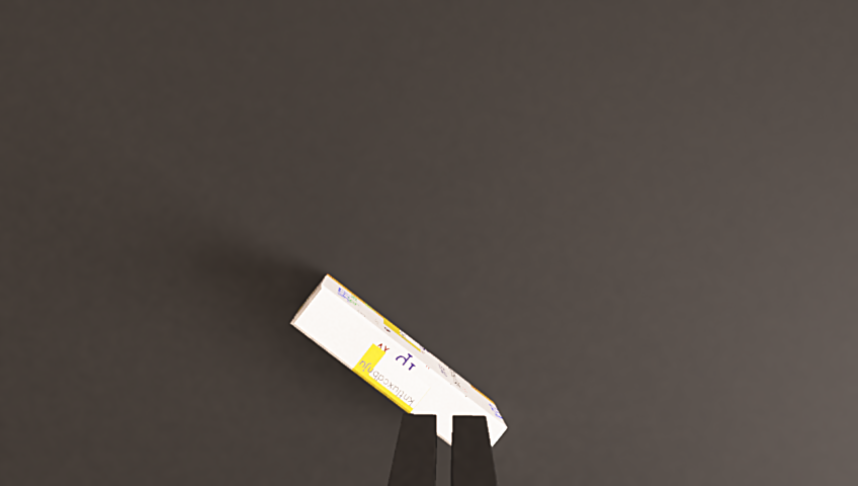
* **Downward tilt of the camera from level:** 84 degrees
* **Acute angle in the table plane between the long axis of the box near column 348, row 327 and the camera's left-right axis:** 39 degrees
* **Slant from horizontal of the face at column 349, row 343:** 0 degrees
